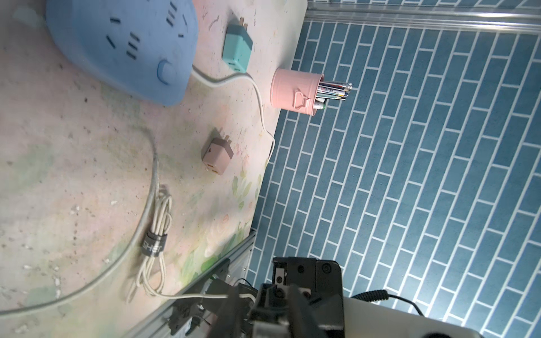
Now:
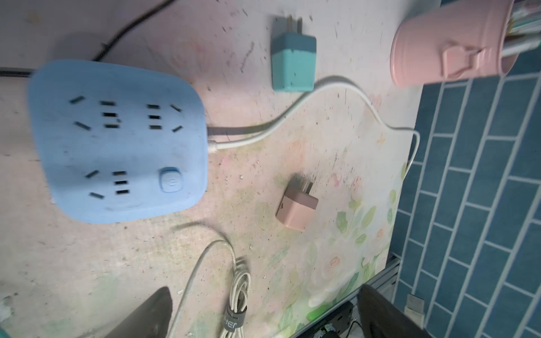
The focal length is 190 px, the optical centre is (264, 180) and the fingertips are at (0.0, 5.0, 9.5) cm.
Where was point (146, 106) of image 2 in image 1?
[170, 2]
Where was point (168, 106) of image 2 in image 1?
[181, 14]
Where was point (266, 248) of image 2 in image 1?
[190, 185]
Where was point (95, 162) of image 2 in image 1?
[122, 12]
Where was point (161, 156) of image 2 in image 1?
[165, 48]
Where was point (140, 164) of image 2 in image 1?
[151, 42]
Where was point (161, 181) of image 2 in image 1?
[161, 68]
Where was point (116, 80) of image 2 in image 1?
out of view
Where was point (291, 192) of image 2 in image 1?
[217, 141]
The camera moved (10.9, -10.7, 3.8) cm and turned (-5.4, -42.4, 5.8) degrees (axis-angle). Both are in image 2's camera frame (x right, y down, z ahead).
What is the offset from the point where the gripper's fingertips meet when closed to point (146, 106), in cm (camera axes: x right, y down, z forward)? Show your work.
Same point in image 1: (170, 2)
Lens distortion: small
Without the rotation = (170, 2) rotated by (5.4, 42.4, -5.8) degrees = (299, -10)
Parallax in x = 299 − 146 = 153 px
Pixels from centre = 299 − 264 = 35 px
Depth = (focal length × move right − pixels from centre × move ahead) / parallax = (190 × 10.9 − 35 × 3.8) / 153 = (2071 − 133) / 153 = 1938 / 153 = 12.7 cm
Right of the camera ≈ -7.9 cm
Down from the camera ≈ -4.7 cm
From the fingertips = (right, down, depth) − fingertips = (-7.9, -4.7, 12.7) − (0.0, 5.0, 9.5) = (-7.9, -9.7, 3.2) cm
Between the fingers? no
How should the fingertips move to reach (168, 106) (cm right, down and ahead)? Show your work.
Same point in image 1: (181, 14)
Lens distortion: small
Without the rotation = (181, 14) rotated by (5.4, 42.4, -5.8) degrees = (310, -5)
Parallax in x = 310 − 168 = 142 px
Pixels from centre = 310 − 264 = 46 px
Depth = (focal length × move right − pixels from centre × move ahead) / parallax = (190 × 10.9 − 46 × 3.8) / 142 = (2071 − 174.8) / 142 = 1896.2 / 142 = 13.4 cm
Right of the camera ≈ -6.8 cm
Down from the camera ≈ -4.9 cm
From the fingertips = (right, down, depth) − fingertips = (-6.8, -4.9, 13.4) − (0.0, 5.0, 9.5) = (-6.8, -9.9, 3.9) cm
Between the fingers? no
